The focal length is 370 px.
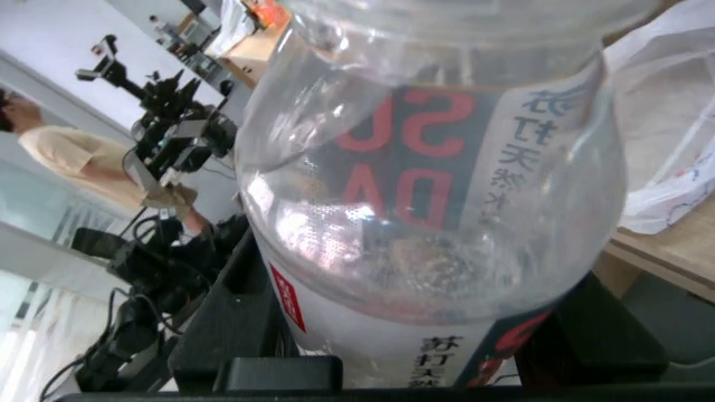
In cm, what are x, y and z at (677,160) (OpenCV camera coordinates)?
(38.5, -4.8, 42.6)

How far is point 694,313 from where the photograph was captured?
0.852m

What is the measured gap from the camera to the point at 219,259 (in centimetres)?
51.3

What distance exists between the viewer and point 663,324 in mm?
880

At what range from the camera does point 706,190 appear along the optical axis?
0.398 meters

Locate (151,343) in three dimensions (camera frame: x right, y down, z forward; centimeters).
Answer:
(-27.3, 19.3, 48.2)

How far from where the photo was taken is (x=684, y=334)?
33.29 inches

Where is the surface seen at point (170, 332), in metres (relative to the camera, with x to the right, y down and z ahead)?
(-0.250, 0.179, 0.487)

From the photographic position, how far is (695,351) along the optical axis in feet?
2.692

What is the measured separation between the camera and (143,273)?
0.465 m

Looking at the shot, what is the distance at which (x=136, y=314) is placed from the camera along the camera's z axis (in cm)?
47.0

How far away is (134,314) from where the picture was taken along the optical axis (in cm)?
47.0
